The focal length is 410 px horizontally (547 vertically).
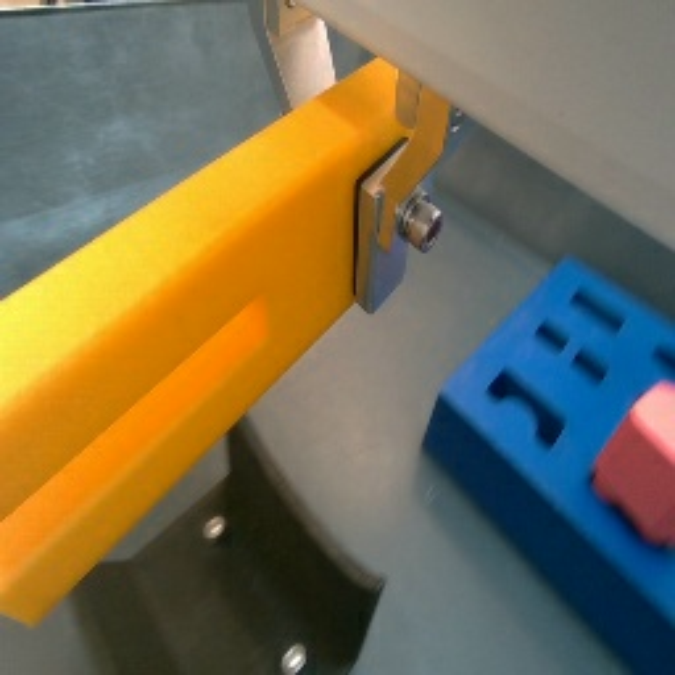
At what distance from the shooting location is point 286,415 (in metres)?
0.33

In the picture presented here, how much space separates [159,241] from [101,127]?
0.34 meters

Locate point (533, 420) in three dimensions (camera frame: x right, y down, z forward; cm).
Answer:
(14.2, 4.3, 28.5)

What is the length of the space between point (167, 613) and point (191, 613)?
0.042 ft

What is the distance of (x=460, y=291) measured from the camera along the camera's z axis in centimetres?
44.8

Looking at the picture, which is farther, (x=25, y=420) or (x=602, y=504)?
(x=602, y=504)

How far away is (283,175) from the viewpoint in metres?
0.10

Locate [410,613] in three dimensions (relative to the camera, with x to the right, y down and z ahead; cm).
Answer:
(4.9, 12.7, 25.1)

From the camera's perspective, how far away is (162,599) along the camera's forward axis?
23.2 centimetres

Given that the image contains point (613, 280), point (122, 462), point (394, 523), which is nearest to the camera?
point (122, 462)

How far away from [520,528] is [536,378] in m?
0.09

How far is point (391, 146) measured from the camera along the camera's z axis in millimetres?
119

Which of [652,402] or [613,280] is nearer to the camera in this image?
[652,402]

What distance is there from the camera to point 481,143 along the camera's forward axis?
0.53 metres

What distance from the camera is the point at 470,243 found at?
507mm

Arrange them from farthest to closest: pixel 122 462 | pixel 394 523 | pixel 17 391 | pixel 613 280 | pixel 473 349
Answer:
1. pixel 613 280
2. pixel 473 349
3. pixel 394 523
4. pixel 122 462
5. pixel 17 391

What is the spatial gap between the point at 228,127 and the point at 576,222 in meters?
0.40

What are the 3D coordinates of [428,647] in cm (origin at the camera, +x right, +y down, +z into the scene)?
(5.8, 13.7, 24.1)

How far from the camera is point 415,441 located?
0.33 meters

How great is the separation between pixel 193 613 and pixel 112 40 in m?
0.38

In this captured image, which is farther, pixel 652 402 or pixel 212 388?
pixel 652 402

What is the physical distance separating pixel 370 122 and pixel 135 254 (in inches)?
2.66

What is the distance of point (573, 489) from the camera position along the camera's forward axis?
256 millimetres
